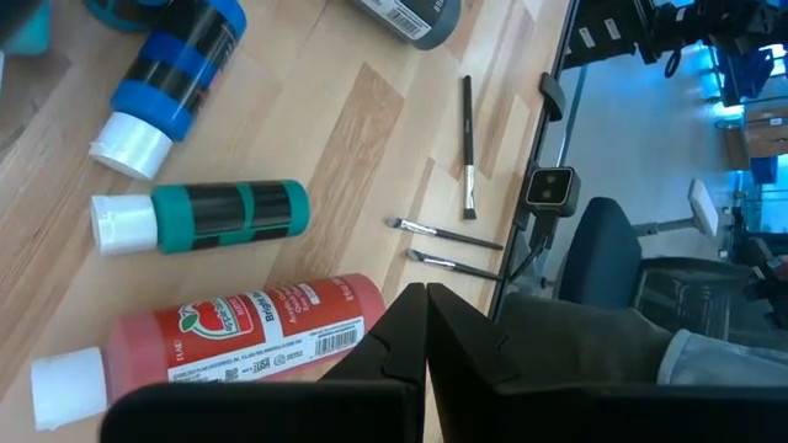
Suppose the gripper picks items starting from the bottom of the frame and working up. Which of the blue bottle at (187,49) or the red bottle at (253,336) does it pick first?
the red bottle
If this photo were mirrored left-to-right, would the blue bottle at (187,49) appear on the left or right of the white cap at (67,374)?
left
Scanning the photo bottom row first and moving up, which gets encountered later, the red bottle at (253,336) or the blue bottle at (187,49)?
the blue bottle
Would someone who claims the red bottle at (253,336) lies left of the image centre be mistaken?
no
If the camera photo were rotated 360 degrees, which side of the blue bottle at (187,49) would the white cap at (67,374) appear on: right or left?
left
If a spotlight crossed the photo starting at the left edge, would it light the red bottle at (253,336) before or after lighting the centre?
before
